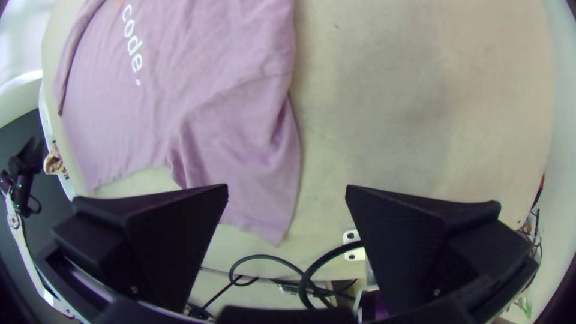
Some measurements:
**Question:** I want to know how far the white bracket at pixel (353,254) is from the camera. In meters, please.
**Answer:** 0.19 m

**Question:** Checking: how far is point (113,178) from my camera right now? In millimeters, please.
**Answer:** 269 mm

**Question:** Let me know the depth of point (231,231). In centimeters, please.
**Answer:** 23 cm

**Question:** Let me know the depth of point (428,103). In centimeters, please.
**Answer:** 13 cm

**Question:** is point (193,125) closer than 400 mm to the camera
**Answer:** yep

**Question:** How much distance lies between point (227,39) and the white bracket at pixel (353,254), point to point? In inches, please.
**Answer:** 10 in

